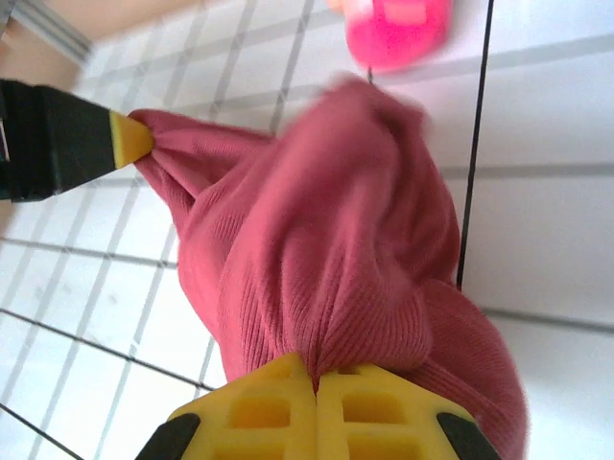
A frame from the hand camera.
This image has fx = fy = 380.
In the depth comparison of the cloth at x=326, y=240 and the spot at x=59, y=431, the closer one is the cloth at x=326, y=240.
The depth of the spot at x=50, y=154 is 0.204 metres.
From where the picture was taken, the spot at x=105, y=298 is about 0.431 metres away.
Relative to the camera, the spot at x=249, y=314 sits at a depth of 0.101 metres.
